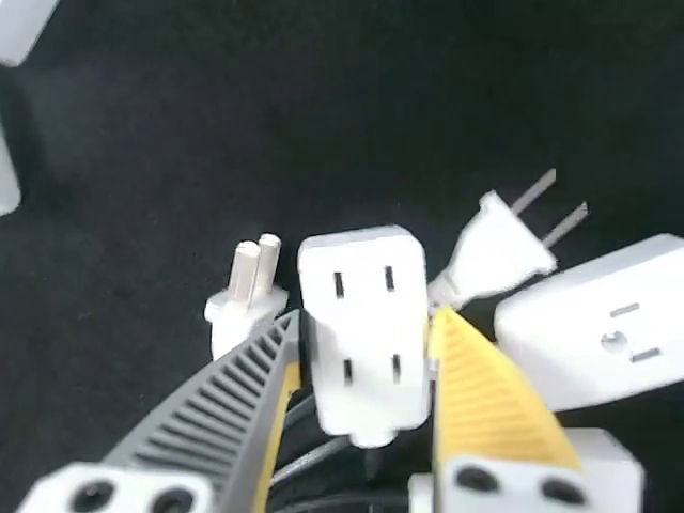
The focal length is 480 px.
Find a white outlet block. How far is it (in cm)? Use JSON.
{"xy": [363, 283], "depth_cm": 11.1}
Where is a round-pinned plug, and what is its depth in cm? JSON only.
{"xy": [244, 289], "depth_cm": 12.2}
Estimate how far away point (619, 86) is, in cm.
13.3
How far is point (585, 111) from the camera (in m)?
0.134
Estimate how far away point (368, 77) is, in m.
0.134
